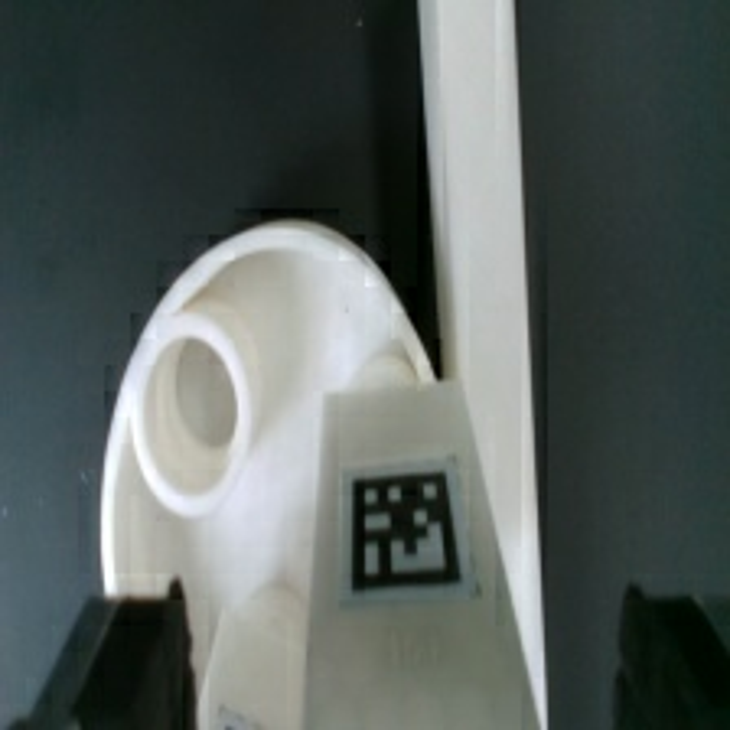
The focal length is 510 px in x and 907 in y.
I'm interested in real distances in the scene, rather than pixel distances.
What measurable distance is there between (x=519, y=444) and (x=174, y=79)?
12.3cm

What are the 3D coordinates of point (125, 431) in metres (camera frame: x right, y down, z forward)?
(-0.068, 0.011, 0.144)

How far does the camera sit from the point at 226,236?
16.8 cm

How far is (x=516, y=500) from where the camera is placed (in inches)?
5.90

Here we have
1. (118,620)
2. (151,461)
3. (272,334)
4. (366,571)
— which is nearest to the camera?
(118,620)

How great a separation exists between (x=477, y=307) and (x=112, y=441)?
0.104 metres

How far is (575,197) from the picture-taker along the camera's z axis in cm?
17.2

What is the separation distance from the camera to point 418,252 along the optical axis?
171 mm

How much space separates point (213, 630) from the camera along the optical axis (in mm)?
170

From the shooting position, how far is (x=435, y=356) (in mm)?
174

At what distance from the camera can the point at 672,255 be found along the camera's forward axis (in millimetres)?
175

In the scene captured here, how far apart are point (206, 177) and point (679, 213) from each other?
0.157 metres

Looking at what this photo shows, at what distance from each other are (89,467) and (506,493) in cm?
13.5

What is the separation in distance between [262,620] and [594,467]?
0.116 m

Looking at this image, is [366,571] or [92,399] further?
[92,399]

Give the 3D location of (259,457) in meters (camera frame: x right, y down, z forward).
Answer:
(-0.036, 0.018, 0.167)

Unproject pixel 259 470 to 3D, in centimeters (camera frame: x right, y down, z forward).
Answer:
(-3.6, 2.0, 16.8)

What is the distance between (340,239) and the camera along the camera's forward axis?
0.162m

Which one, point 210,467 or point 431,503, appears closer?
point 431,503

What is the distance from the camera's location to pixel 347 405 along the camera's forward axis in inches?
5.01

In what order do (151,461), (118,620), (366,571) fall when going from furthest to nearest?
(151,461), (366,571), (118,620)

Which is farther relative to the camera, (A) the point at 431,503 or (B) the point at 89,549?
(B) the point at 89,549
